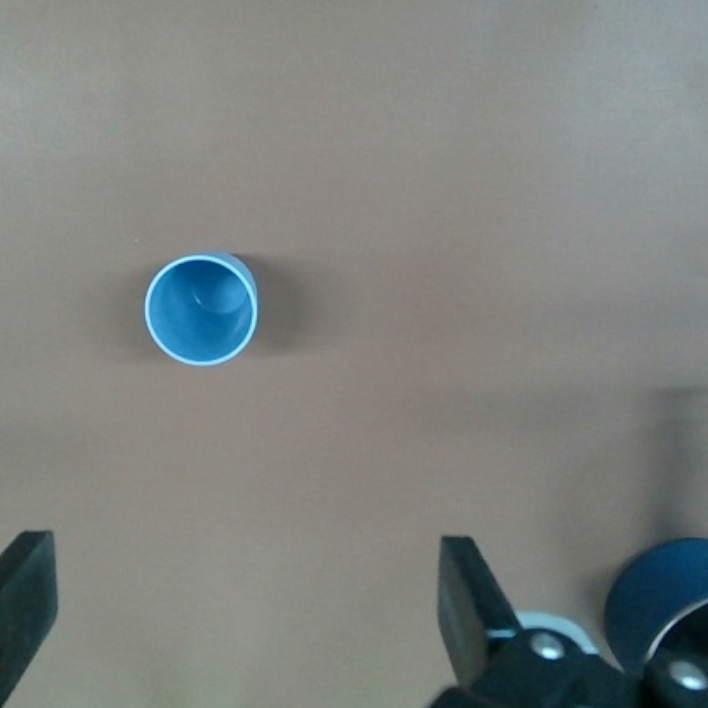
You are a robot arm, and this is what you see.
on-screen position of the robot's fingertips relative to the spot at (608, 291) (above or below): Below
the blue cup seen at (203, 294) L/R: Left
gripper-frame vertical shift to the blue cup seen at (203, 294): Up 30 millimetres
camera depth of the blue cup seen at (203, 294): 553 millimetres
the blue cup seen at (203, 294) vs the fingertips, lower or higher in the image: Higher
